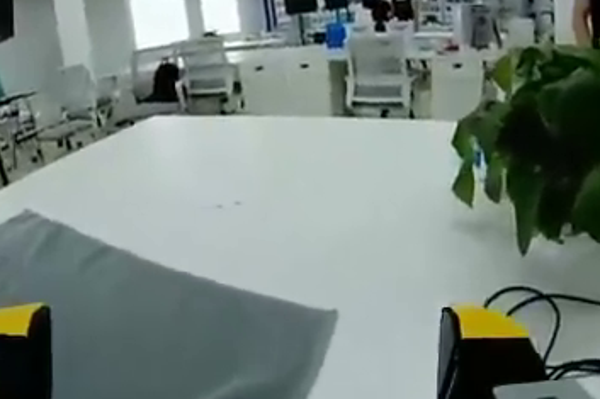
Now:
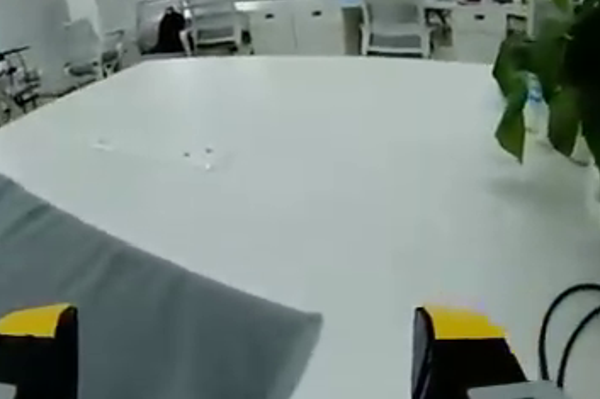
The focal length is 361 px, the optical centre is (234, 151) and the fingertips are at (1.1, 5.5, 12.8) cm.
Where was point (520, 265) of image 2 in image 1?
[466, 277]
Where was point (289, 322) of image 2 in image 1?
[307, 319]
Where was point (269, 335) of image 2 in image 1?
[289, 330]
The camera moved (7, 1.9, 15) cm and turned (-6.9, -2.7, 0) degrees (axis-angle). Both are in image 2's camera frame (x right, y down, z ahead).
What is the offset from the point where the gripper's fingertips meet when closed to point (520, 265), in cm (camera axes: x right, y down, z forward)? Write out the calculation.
In image 1: (466, 277)
Lens distortion: too large to triangulate
Estimated depth ≈ 22.0 cm
Right of the camera ≈ 24.1 cm
Down from the camera ≈ 9.7 cm
From the fingertips = (right, down, depth) - fingertips = (24.1, 9.7, 22.0) - (1.1, 5.5, 12.8) = (23.0, 4.2, 9.2) cm
Would the fingertips close on that exact spot? no
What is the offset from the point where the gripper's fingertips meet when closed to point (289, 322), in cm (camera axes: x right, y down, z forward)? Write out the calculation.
In image 1: (307, 319)
Lens distortion: too large to triangulate
Estimated depth ≈ 23.6 cm
Right of the camera ≈ 3.9 cm
Down from the camera ≈ 12.3 cm
From the fingertips = (right, down, depth) - fingertips = (3.9, 12.3, 23.6) - (1.1, 5.5, 12.8) = (2.8, 6.8, 10.8) cm
Would the fingertips close on that exact spot? no
